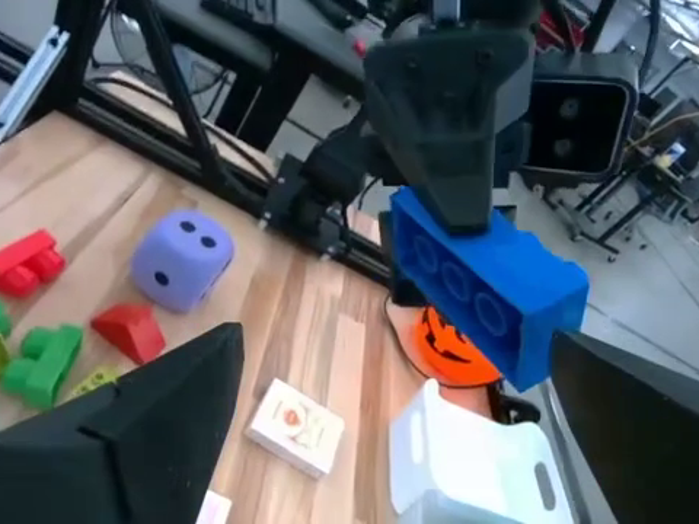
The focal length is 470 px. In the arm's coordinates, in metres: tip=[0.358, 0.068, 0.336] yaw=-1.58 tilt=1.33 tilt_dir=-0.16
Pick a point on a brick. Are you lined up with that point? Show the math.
Brick: pixel (485, 297)
Where the gripper would land, going straight down: below the picture
Gap right in the picture ≈ 0.017 m
Gap up in the picture ≈ 0.012 m
Picture right, in the arm's axes = (cos(yaw), sin(yaw)) = (cos(-1.58), sin(-1.58)) = (-0.009, -1.000)
Picture up, in the arm's axes = (-sin(yaw), cos(yaw)) = (1.000, -0.009)
Move = gap right × picture right + gap up × picture up = 0.017 × (-0.009, -1.000) + 0.012 × (1.000, -0.009) = (0.012, -0.017) m
Goal = tip + move = (0.358, 0.068) + (0.012, -0.017) = (0.370, 0.051) m
Distance to move = √(0.012² + (-0.017)²) = 0.021 m
Lined up (within 0.02 m)? 0.021 ≥ 0.02, so no
